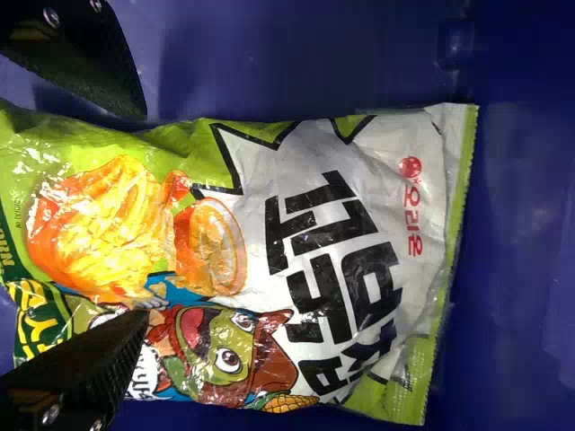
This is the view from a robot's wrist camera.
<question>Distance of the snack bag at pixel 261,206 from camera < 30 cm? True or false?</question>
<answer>True</answer>
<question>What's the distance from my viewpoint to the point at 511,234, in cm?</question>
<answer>14.3 cm</answer>
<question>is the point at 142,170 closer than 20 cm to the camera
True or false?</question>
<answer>True</answer>
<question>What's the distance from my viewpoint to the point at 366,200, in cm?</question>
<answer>15.9 cm</answer>
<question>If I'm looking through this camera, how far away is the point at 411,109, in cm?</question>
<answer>17.4 cm</answer>
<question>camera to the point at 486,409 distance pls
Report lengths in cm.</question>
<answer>16.3 cm</answer>
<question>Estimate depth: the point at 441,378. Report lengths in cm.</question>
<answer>20.0 cm</answer>
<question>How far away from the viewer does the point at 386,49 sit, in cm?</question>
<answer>17.6 cm</answer>
